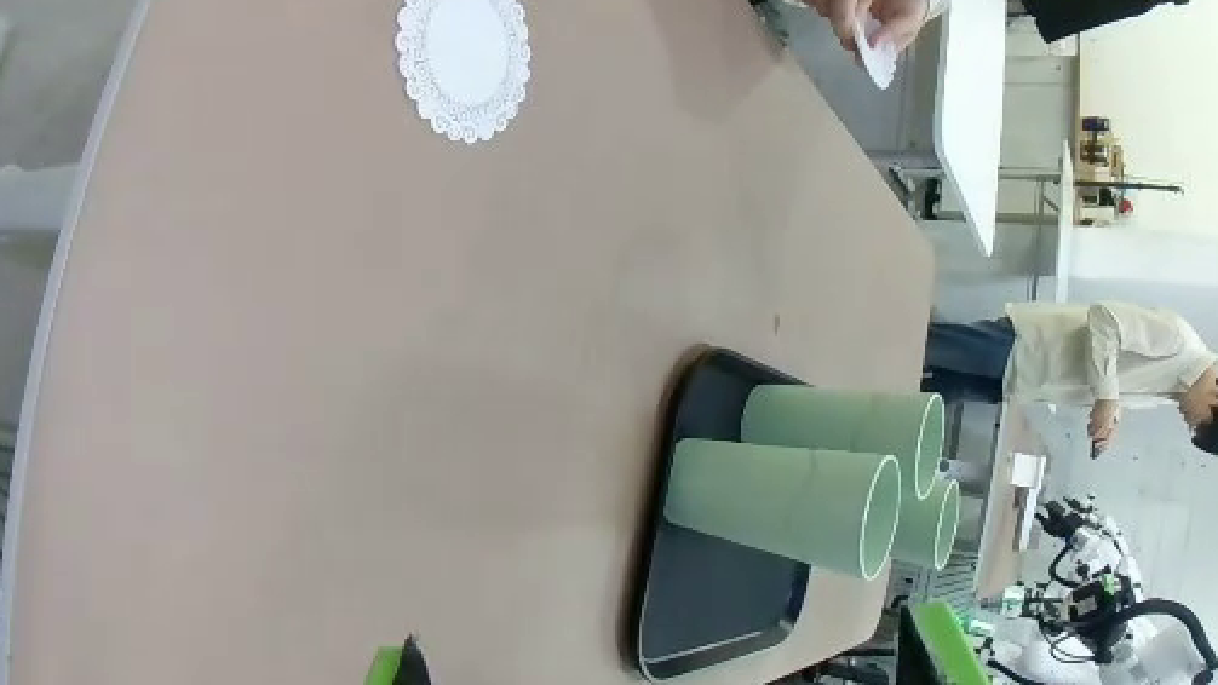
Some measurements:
Q: For a two-finger grasp, how wide is the pale green cup seen at (x=822, y=507)? A rough figure will do.
A: From the image, the width of the pale green cup seen at (x=822, y=507) is estimated at 71 mm.
